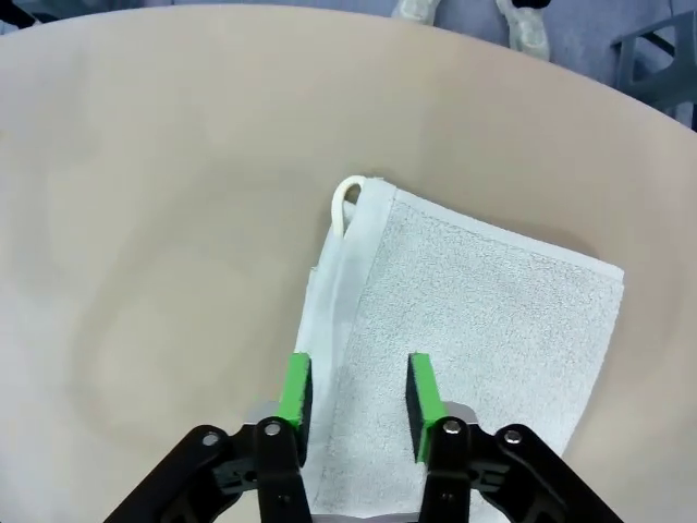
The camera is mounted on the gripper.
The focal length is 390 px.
From this vantage point, how far off is the towel at (468, 328) (centimeters)? 21.3
How far away from the viewer does the spot at (485, 48) sit (centimeters)? 19.0
How far is the towel at (468, 328) away from the spot at (331, 411) (centimeters)? 9.3
Estimate the distance from the camera to the spot at (317, 332). In centimeters, please. 21.8
